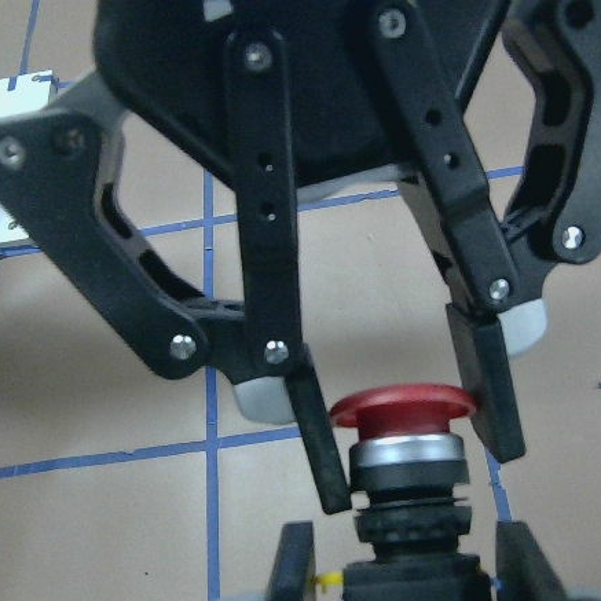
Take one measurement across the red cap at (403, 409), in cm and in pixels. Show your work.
Real span ~ 1.1 cm
Edges: (401, 386), (406, 434)
Span in the image = sqrt((406 - 401)**2 + (434 - 386)**2) = 48 px
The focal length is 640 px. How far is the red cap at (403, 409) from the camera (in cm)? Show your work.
Distance = focal length * real span / span in the image = 640 * 1.1 / 48 = 14.7 cm
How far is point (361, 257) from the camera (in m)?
0.632
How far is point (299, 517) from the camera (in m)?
0.530
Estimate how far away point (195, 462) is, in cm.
56.2
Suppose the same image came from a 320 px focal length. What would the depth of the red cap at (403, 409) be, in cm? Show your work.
Distance = focal length * real span / span in the image = 320 * 1.1 / 48 = 7.3 cm
